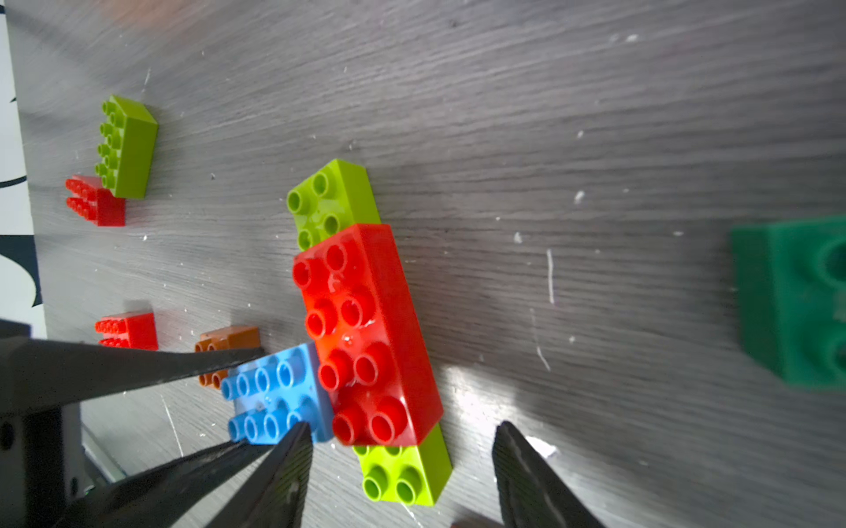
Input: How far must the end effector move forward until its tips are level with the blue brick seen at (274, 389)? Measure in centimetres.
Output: about 2.3 cm
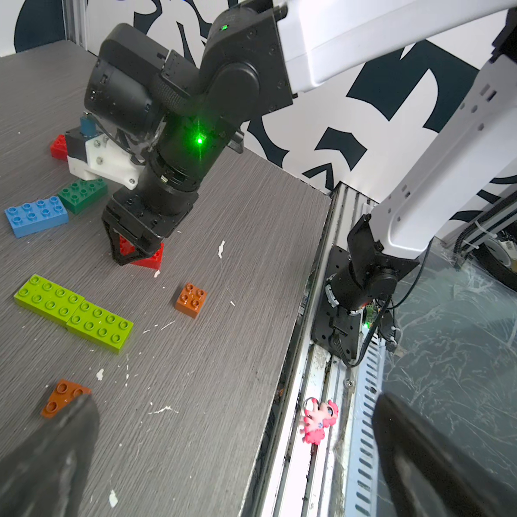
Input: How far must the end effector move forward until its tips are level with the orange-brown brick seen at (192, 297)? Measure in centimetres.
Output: about 25.5 cm
